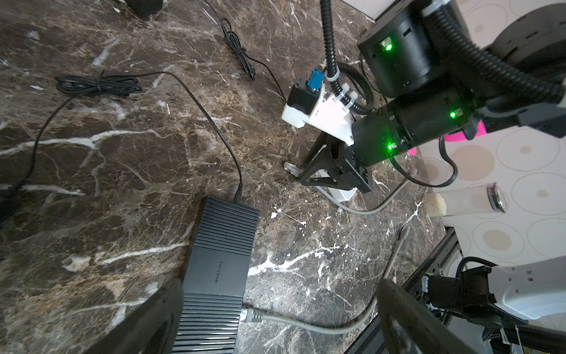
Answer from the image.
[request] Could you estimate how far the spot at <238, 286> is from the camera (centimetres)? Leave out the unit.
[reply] 21
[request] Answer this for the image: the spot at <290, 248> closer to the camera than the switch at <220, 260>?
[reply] No
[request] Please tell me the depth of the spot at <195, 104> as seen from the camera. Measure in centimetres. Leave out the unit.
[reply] 26
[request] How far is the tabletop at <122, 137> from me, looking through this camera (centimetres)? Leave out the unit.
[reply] 21
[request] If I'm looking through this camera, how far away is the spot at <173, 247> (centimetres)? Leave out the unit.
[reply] 21
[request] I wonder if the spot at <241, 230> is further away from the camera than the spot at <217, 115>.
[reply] No
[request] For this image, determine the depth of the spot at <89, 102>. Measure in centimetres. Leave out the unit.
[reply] 20
